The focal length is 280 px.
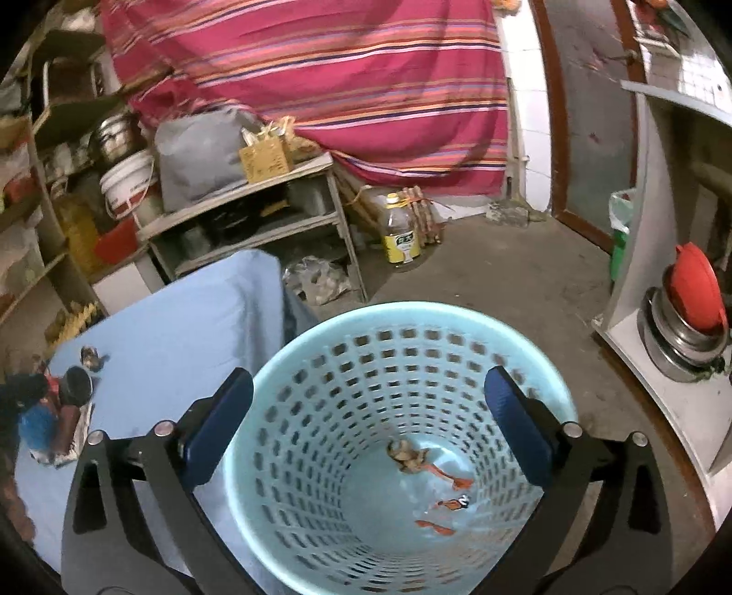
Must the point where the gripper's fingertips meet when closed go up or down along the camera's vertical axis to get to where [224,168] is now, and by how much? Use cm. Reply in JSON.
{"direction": "up", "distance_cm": 46.7}

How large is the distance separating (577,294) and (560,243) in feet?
1.325

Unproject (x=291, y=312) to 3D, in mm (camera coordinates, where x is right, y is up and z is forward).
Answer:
(-114, -33, 425)

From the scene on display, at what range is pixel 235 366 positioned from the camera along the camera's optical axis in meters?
0.272

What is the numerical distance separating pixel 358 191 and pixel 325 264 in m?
0.366

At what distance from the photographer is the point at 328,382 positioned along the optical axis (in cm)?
27.7

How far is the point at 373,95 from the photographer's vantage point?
103.4 centimetres

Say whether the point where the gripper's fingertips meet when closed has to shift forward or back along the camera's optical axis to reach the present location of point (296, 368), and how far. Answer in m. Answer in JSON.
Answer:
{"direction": "forward", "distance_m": 0.115}

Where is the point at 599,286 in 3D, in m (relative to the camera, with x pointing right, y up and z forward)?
(0.965, 0.019, 0.874)

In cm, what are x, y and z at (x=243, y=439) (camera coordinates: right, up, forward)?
(-9.3, -11.2, 18.0)

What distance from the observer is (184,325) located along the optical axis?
0.354 metres

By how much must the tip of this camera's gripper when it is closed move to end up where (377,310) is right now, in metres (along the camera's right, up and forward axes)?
(0.010, 0.019, 0.137)

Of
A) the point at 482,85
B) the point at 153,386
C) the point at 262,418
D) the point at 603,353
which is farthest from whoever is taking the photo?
the point at 482,85

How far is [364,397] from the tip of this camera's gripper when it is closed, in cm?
20.2

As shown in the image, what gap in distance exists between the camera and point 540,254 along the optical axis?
113.0 centimetres

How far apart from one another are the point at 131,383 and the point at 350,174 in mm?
1182

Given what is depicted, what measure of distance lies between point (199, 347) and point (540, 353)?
0.366 m

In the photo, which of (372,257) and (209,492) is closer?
(209,492)

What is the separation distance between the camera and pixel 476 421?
0.278m

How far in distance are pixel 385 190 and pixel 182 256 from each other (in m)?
0.972

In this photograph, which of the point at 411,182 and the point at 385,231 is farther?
the point at 411,182

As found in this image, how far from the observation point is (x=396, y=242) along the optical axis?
116.8 centimetres

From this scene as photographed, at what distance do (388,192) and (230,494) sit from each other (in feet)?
4.376

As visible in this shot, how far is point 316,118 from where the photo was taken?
1060 millimetres

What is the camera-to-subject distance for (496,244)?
1266 millimetres

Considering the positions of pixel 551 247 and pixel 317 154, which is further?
pixel 551 247

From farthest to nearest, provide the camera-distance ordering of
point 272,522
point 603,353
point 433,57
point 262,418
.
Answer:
point 433,57 > point 603,353 > point 262,418 > point 272,522
